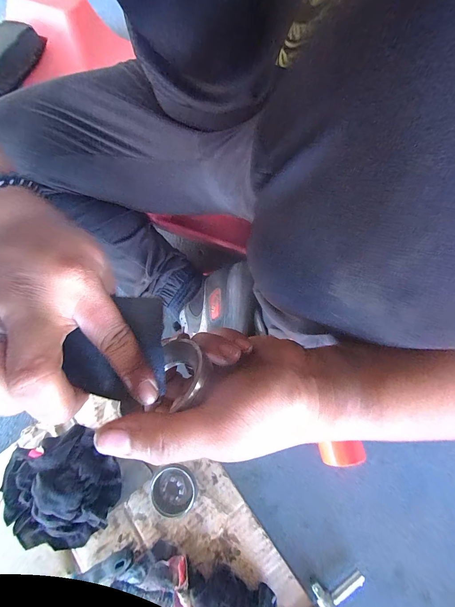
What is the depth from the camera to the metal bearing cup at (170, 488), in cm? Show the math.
Edge pixels: (173, 464), (173, 518)
Actual span across the line of sight: about 8.7 cm
Span in pixels = 518 - 464 = 54 px
Focal length: about 280 px
Distance from the camera = focal length * actual span / span in pixels = 280 * 8.7 / 54 = 45.1 cm
